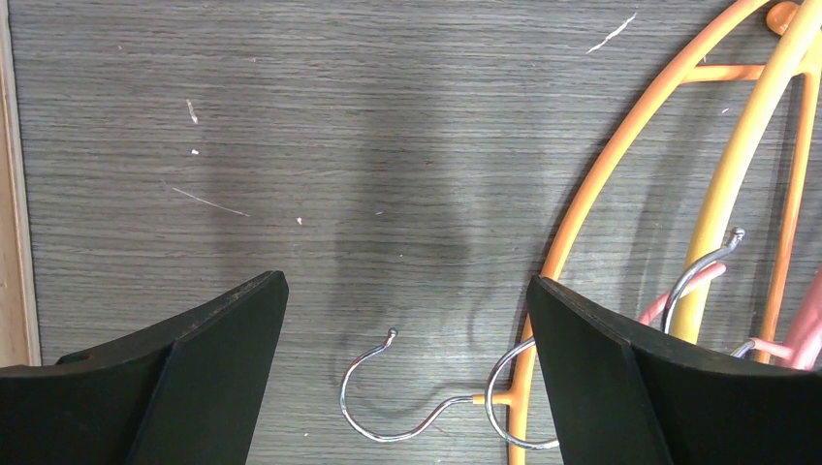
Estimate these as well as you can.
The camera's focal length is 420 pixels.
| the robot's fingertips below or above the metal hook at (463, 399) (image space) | Above. |
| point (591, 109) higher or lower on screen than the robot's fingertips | Higher. |
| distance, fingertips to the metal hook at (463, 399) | 80 mm. |
